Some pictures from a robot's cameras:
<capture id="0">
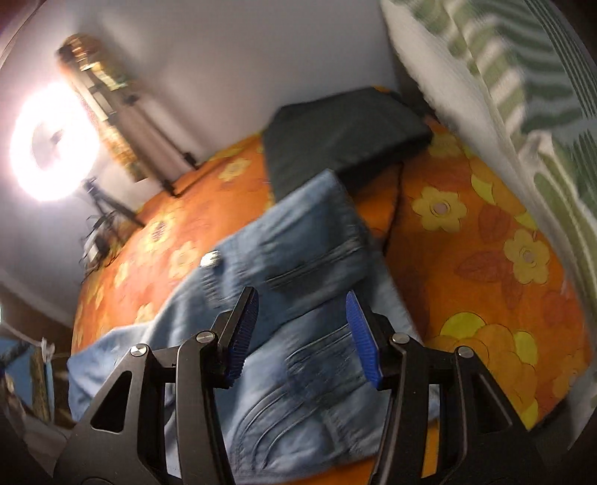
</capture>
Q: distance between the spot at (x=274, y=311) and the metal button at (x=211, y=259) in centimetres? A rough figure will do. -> Just about 8 cm.
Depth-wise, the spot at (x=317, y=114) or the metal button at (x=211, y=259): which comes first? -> That's the metal button at (x=211, y=259).
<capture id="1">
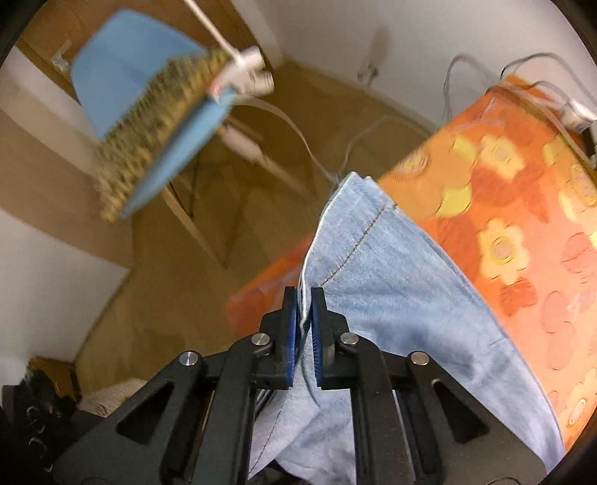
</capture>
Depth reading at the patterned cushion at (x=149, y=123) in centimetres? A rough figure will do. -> The depth is 31 cm.
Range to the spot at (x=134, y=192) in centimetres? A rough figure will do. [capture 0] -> Somewhere near 52 cm.
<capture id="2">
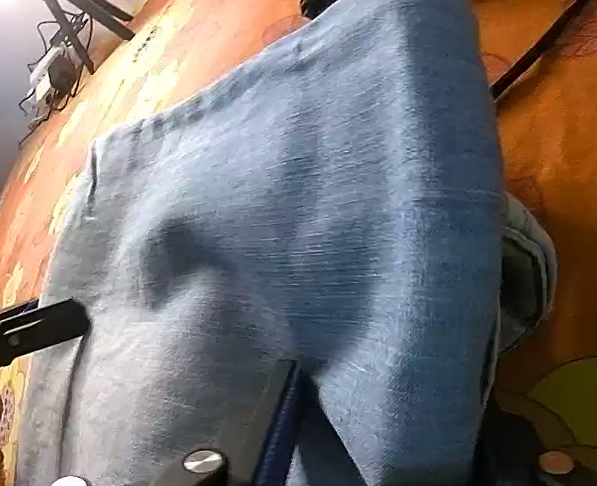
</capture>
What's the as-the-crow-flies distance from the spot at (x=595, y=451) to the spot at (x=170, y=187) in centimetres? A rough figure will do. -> Around 17 cm, point to point.
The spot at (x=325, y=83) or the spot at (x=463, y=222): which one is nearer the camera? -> The spot at (x=463, y=222) is closer to the camera.
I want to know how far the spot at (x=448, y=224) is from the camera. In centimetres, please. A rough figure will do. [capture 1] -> Its depth is about 19 cm.
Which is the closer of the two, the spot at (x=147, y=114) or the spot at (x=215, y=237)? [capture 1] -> That would be the spot at (x=147, y=114).
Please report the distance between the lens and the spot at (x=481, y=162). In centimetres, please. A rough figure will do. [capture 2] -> Estimated at 8 cm.
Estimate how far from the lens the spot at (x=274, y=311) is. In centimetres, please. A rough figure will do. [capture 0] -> The spot at (x=274, y=311) sits about 19 cm away.
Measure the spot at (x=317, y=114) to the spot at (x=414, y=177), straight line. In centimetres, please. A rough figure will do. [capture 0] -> Straight line: 21 cm.
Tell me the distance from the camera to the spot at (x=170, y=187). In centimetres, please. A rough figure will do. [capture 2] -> About 17 cm.
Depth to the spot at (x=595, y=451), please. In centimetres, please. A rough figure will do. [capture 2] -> Somewhere near 9 cm.
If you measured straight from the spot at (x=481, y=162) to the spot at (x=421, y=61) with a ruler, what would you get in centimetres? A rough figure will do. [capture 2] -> It comes to 3 cm.
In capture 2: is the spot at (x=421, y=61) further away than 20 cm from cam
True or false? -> False.
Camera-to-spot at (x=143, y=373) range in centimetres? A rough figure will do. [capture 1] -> Looks like 76 cm.
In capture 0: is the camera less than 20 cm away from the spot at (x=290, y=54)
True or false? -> False.
